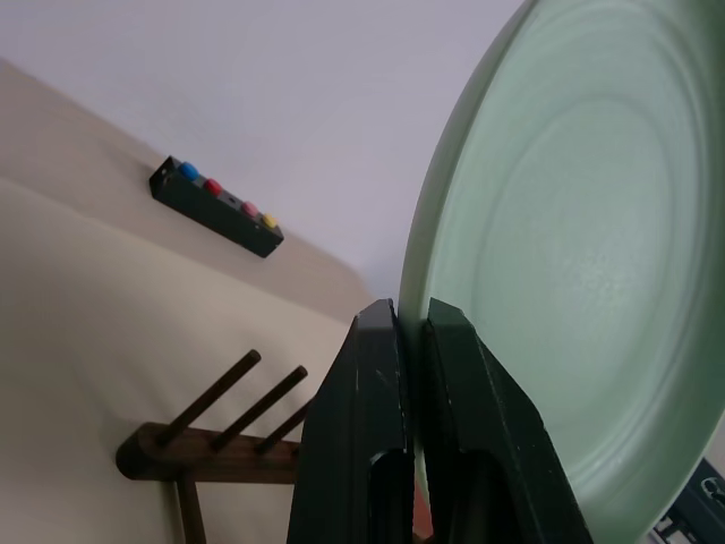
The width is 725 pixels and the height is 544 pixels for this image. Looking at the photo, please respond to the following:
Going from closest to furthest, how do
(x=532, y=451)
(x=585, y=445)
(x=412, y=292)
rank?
(x=532, y=451), (x=412, y=292), (x=585, y=445)

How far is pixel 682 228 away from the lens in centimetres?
18.3

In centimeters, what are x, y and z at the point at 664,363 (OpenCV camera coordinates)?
(12.9, 3.8, 19.1)

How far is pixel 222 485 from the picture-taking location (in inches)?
9.96

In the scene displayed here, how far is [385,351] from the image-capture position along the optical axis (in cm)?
7.5

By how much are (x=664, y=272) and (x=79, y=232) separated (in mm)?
365

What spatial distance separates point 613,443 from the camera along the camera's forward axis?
0.590ft

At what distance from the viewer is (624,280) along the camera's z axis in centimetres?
16.5

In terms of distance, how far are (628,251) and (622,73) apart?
0.061m

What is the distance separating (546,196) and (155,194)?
0.412m

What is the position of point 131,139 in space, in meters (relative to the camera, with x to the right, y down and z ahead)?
(-0.265, -0.155, 0.508)

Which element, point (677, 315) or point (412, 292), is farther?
point (677, 315)

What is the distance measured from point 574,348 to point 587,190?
0.054 meters

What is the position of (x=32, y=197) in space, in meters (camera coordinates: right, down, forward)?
(-0.236, -0.055, 0.315)

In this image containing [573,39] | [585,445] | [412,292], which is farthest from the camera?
[585,445]

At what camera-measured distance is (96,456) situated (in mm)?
219

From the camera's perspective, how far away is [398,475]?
0.205 ft

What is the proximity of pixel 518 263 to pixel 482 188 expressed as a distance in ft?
0.097

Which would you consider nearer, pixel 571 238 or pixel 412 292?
pixel 412 292

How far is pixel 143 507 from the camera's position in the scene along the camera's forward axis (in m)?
0.218

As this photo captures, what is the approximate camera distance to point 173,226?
1.453 ft

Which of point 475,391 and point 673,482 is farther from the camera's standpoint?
point 673,482

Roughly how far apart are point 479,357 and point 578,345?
98mm
